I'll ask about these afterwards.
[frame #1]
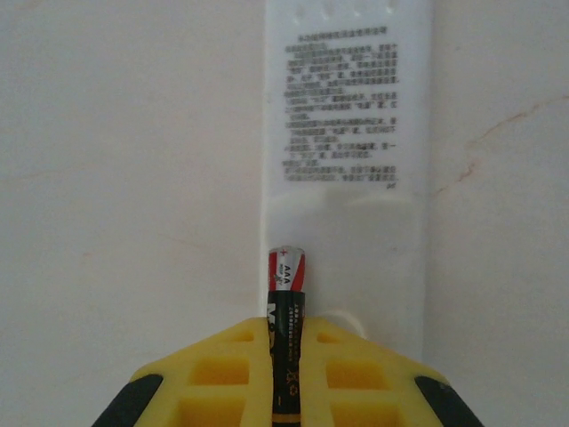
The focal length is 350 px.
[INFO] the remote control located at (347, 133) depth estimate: 9.6 centimeters
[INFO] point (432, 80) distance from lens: 10.7 centimeters
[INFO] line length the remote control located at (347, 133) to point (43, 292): 14.0 centimeters
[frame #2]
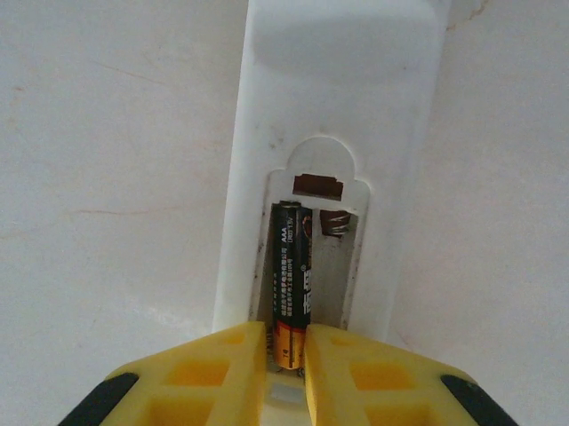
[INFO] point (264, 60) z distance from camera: 8.4 centimeters
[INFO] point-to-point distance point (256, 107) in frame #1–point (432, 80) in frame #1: 5.7 centimeters
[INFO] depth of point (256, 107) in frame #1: 12.1 centimeters
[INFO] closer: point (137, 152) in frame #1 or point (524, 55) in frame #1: Point (524, 55) in frame #1
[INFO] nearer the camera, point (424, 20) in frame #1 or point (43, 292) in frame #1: Point (424, 20) in frame #1
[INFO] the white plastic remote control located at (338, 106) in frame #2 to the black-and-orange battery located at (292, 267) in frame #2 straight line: 4.0 centimeters
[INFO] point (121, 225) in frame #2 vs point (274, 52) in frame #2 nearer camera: Point (274, 52) in frame #2
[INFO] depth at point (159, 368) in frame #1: 6.6 centimeters
